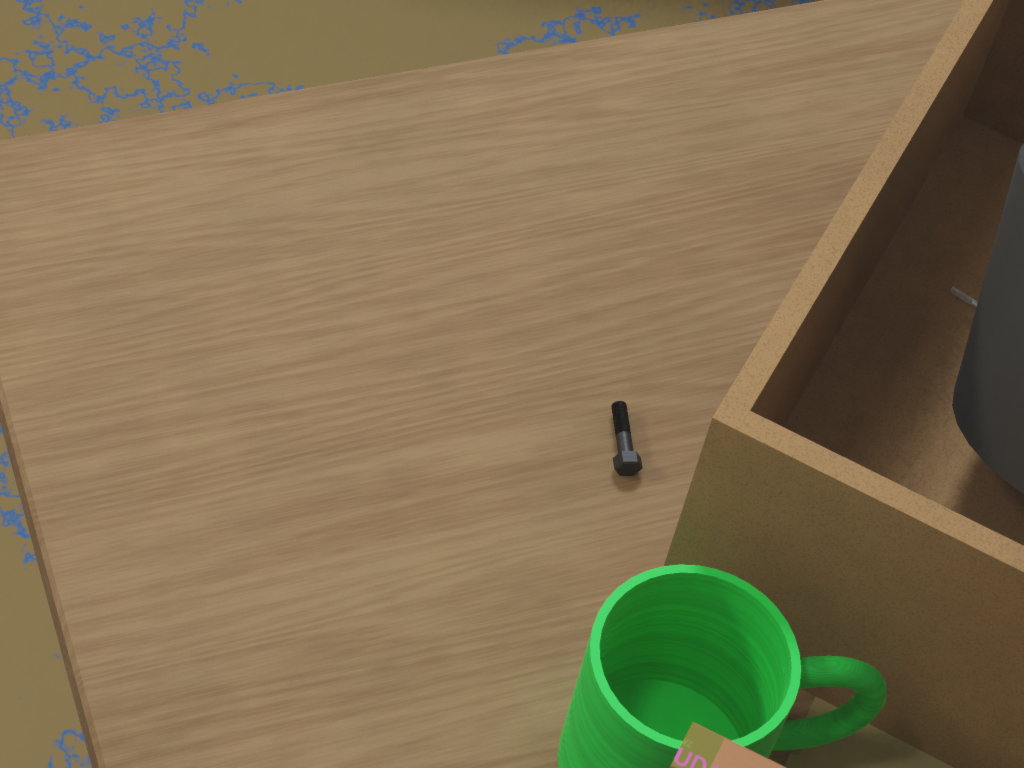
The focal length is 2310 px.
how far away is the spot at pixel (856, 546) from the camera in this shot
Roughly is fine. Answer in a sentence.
Looking through the camera, the spot at pixel (856, 546) is about 29 inches away.
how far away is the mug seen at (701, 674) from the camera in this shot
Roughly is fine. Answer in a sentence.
Looking through the camera, the mug seen at (701, 674) is about 31 inches away.
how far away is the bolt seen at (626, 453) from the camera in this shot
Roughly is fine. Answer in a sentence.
Looking through the camera, the bolt seen at (626, 453) is about 34 inches away.
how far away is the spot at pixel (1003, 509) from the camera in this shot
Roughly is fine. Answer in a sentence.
Looking through the camera, the spot at pixel (1003, 509) is about 34 inches away.
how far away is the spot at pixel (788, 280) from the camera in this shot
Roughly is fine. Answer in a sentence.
Looking through the camera, the spot at pixel (788, 280) is about 36 inches away.
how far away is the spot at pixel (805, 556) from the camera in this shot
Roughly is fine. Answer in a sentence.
Looking through the camera, the spot at pixel (805, 556) is about 30 inches away.
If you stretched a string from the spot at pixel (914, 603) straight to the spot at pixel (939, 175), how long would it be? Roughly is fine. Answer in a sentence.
The distance from the spot at pixel (914, 603) to the spot at pixel (939, 175) is 11 inches.
